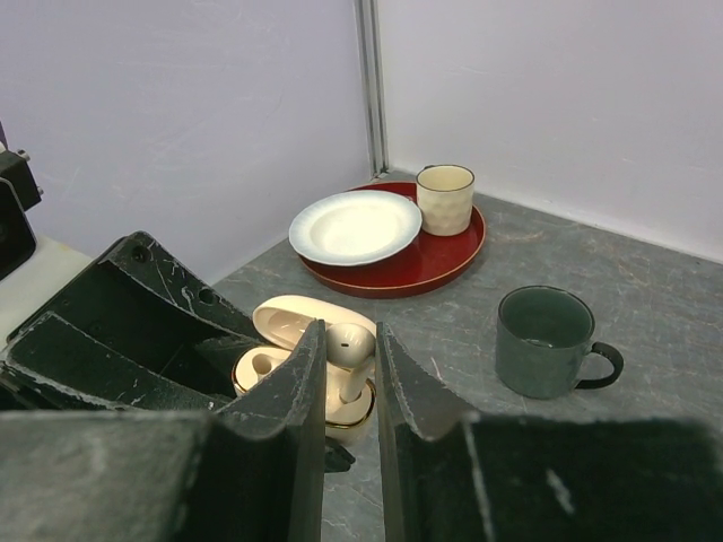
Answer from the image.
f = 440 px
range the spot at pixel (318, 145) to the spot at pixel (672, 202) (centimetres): 58.6
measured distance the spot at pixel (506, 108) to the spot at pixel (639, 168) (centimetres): 22.2
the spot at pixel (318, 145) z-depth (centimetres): 83.6
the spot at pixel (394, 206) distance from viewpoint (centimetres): 72.5
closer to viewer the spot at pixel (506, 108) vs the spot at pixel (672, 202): spot at pixel (672, 202)
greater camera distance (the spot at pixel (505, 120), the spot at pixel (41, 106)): spot at pixel (505, 120)
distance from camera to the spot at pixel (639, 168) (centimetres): 63.5
